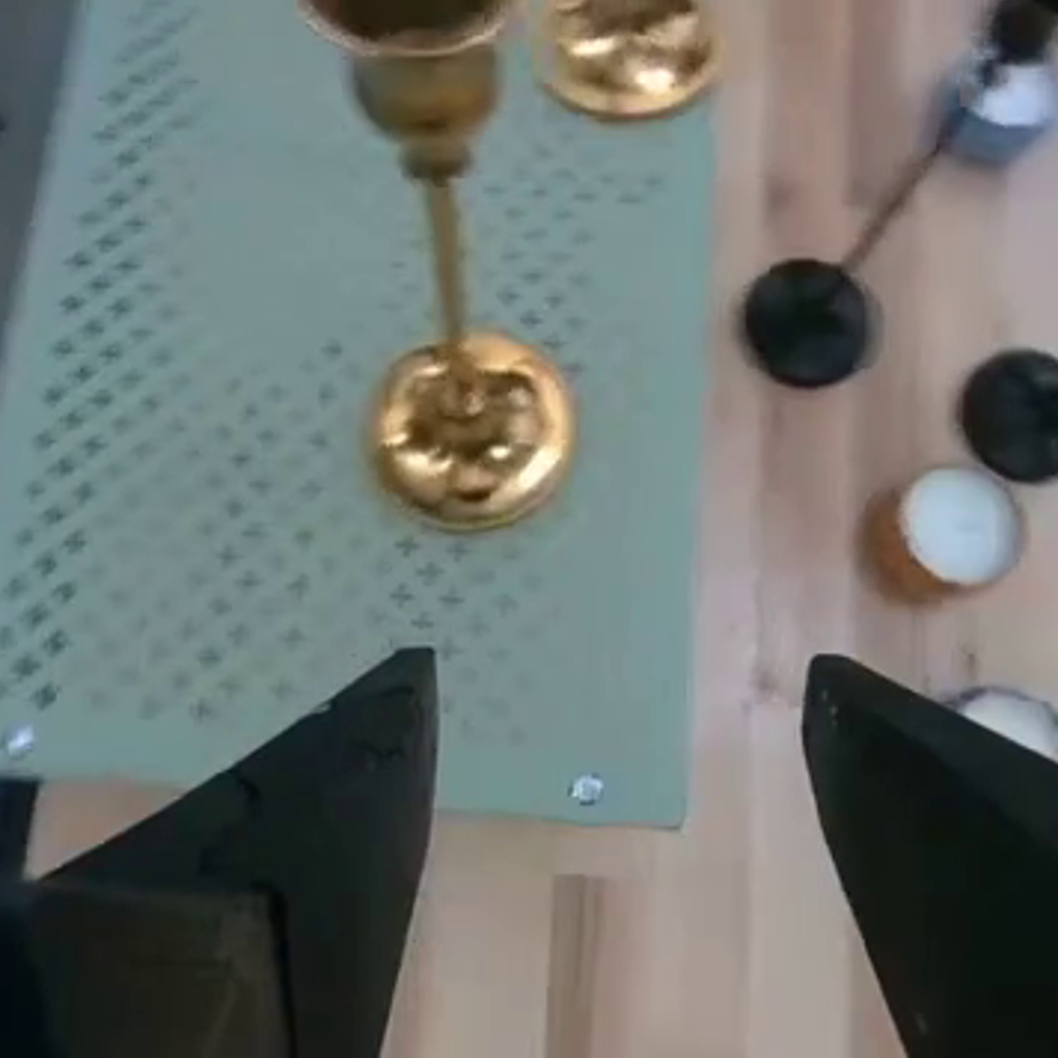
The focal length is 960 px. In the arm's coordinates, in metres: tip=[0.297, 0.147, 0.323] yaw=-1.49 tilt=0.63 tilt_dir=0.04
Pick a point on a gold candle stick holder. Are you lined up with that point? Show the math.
Gold candle stick holder: at (628, 43)
Spot straight below the gripper: (554, 755)
Error right in the image: about 0.026 m
Error up in the image: about 0.239 m
Image right, in the arm's axes = (cos(yaw), sin(yaw)) = (cos(-1.49), sin(-1.49)) = (0.081, -0.997)
Image up, in the arm's axes = (-sin(yaw), cos(yaw)) = (0.997, 0.081)
Move = error right * image right + error up * image up = 0.026 * (0.081, -0.997) + 0.239 * (0.997, 0.081) = (0.240, -0.007) m
New position = tip + move = (0.297, 0.147) + (0.240, -0.007) = (0.537, 0.140) m
Length of the move = sqrt(0.240^2 + (-0.007)^2) = 0.240 m
Lined up (within 0.02 m)? 0.240 >= 0.02, so no
